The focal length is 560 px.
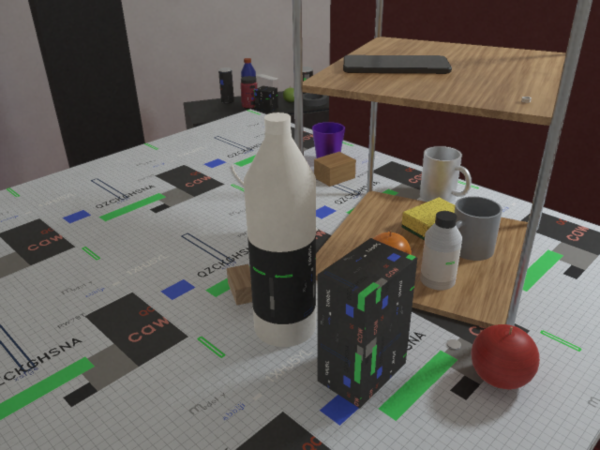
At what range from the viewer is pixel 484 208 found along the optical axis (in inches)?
36.83

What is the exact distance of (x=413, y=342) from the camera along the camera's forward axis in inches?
29.98

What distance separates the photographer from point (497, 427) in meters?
0.639

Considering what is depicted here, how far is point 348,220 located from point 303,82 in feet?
1.147

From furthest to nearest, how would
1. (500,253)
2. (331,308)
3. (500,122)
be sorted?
(500,122) → (500,253) → (331,308)

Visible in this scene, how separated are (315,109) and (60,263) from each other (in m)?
1.425

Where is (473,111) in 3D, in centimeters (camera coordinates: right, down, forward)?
(20.4, -13.3, 65.1)

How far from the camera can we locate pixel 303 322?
0.747 m

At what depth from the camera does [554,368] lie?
716 mm

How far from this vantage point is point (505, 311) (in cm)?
80.0

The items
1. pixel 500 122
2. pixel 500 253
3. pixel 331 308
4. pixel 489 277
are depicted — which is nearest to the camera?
pixel 331 308

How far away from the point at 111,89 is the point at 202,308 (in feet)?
4.895

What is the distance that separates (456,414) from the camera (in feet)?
2.149

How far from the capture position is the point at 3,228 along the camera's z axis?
104.4cm

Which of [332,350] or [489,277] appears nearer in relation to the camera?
[332,350]

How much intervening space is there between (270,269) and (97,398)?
0.264 meters

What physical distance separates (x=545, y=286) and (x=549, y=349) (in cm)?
14.6

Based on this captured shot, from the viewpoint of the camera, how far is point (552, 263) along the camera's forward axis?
91.8cm

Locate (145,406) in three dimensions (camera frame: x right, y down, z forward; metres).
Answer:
(-0.187, 0.220, 0.673)

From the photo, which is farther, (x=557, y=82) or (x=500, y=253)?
(x=500, y=253)

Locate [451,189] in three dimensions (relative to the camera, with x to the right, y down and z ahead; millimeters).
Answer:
(296, -69, 1089)

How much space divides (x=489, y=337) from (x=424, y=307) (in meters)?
0.155
